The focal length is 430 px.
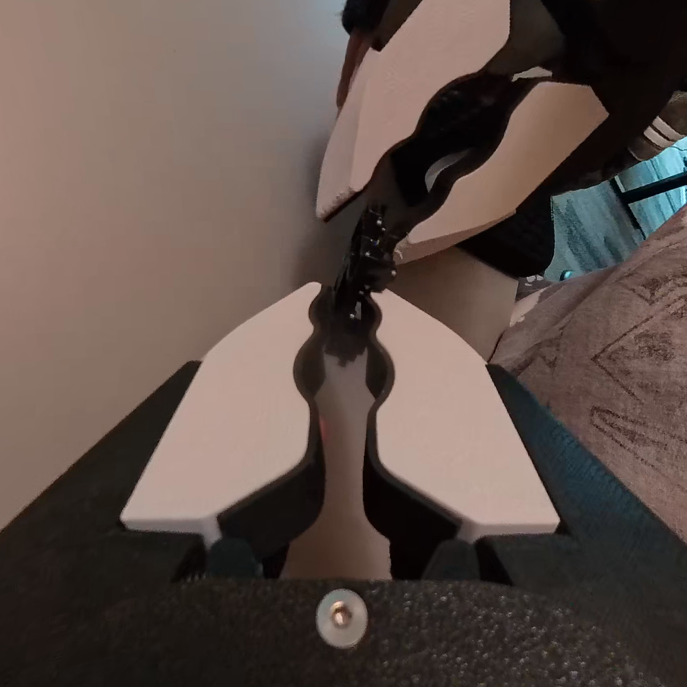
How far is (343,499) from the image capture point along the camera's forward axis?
0.198 m

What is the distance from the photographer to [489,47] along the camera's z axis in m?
0.125

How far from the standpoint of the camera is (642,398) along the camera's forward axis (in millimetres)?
174

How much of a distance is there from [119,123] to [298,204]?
3.11 inches

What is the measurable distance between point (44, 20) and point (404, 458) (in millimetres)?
184

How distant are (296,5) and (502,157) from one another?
16.1 cm

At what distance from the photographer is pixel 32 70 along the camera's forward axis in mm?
139

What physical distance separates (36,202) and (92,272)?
2.6cm

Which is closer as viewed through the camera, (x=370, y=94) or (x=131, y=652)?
(x=131, y=652)

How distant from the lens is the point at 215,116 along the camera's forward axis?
0.180 meters

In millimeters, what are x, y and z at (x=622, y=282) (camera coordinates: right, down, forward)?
(138, -30, 210)

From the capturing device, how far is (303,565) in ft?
0.591

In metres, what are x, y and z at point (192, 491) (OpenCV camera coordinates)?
(-0.023, 0.023, 0.068)

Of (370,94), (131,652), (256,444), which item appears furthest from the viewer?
(370,94)

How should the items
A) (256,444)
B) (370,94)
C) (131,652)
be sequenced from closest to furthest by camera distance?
(131,652)
(256,444)
(370,94)

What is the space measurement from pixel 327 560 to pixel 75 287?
0.145 metres

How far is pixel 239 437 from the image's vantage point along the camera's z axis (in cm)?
7.7

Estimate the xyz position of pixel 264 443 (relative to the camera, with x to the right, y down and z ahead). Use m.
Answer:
(-0.014, 0.017, 0.076)

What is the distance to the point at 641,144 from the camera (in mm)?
711

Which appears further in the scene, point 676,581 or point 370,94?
point 370,94

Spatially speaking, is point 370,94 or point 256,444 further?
point 370,94

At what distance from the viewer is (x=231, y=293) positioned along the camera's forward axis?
0.573 feet

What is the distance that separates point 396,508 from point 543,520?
22mm
